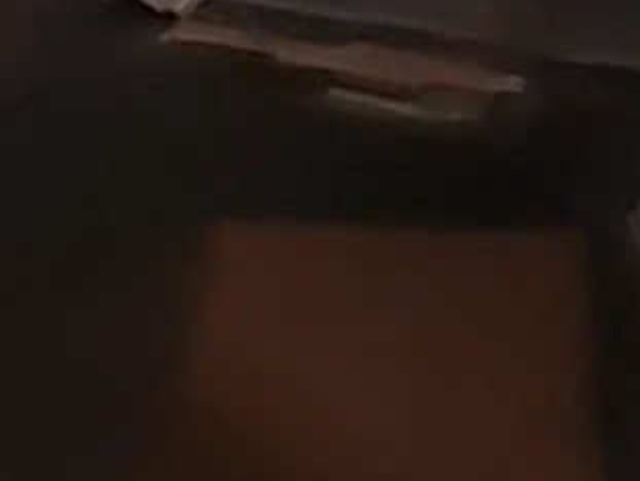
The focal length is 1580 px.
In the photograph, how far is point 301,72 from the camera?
0.845m

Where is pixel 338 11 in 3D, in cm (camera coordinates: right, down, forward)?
(1.0, -12.6, 86.8)

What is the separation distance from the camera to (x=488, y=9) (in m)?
0.866

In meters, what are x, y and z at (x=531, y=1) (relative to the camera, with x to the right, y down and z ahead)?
(0.115, -0.131, 0.869)

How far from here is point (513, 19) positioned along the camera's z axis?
863 mm

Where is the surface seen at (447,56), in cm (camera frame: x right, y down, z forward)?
(6.6, -9.5, 82.0)

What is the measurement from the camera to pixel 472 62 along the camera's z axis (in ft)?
2.672

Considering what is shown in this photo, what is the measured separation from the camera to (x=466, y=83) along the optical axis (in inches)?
32.04

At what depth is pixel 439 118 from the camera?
0.815m

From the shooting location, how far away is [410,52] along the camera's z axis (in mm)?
825

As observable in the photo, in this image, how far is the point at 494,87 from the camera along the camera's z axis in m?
0.810

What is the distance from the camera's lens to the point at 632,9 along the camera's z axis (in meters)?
0.862
